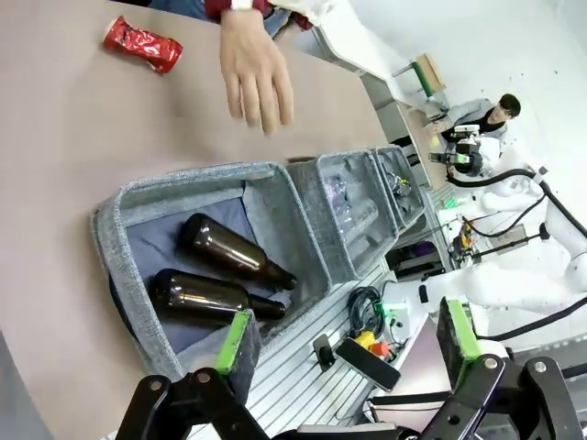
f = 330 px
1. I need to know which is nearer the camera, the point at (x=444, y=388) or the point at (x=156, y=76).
the point at (x=156, y=76)
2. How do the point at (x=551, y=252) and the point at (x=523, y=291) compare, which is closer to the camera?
the point at (x=523, y=291)
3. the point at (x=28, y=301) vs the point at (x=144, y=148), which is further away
the point at (x=144, y=148)
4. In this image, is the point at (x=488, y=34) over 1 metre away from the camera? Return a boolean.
true
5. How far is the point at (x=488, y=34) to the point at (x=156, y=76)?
3.649 metres
